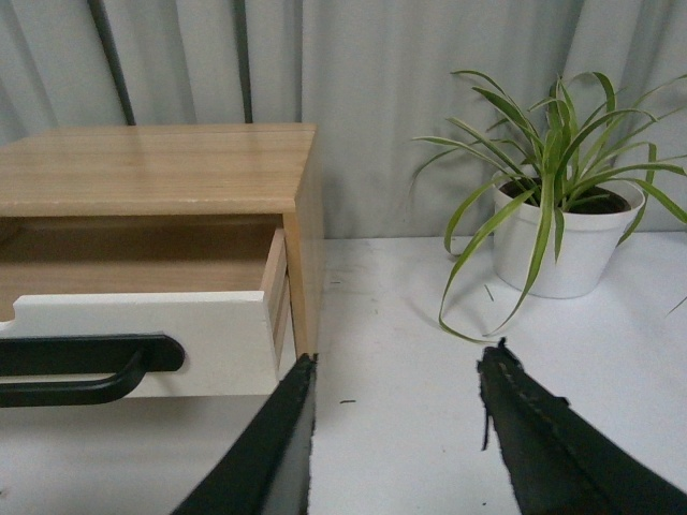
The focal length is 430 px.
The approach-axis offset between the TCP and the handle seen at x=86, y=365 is 11.4 centimetres.
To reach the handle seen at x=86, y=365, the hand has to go left.
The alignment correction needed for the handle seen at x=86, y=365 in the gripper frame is 16.3 centimetres left and 11.2 centimetres down.
